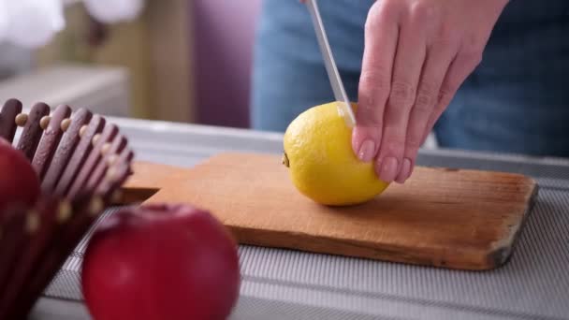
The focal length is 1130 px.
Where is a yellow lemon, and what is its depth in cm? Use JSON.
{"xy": [328, 159], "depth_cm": 68.6}
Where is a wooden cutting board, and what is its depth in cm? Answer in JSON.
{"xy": [353, 231], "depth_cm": 66.7}
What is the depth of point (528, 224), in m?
0.701
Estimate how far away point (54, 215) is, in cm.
51.1
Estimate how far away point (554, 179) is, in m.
0.782
